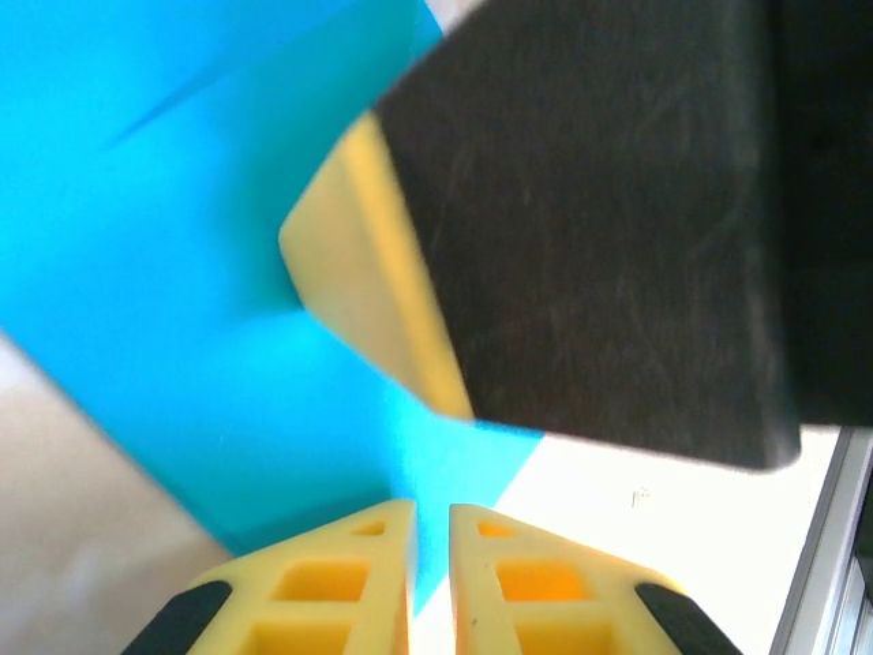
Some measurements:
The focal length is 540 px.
**How far is the blue sheet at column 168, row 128 in front of your fingers, counting only the gripper's forward direction?**
0.011m

**The blue sheet is on the left or the right of the end effector?**
left

**How should the TCP move vertically in its camera image, up or down, to point straight at the blue sheet?**
up

